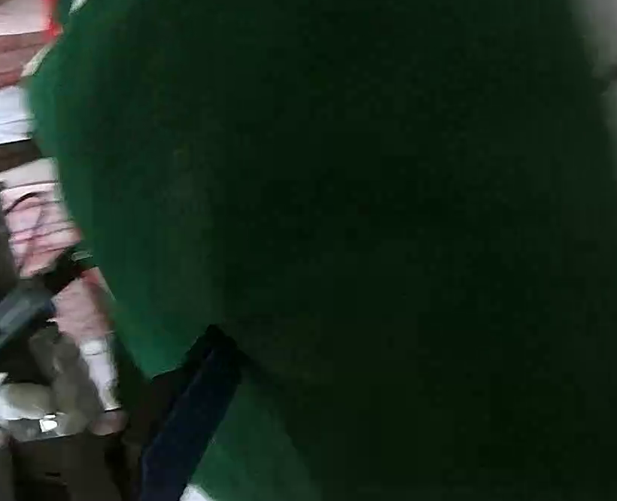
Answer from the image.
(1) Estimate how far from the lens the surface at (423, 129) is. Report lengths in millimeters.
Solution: 79 mm.
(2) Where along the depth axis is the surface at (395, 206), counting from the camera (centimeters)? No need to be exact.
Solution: 9 cm.
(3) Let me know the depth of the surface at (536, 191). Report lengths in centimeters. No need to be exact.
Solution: 7 cm.
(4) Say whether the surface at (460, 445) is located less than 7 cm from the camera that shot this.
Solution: No.
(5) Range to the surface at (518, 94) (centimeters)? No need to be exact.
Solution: 7 cm.
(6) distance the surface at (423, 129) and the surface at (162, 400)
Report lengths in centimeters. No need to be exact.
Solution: 8 cm.
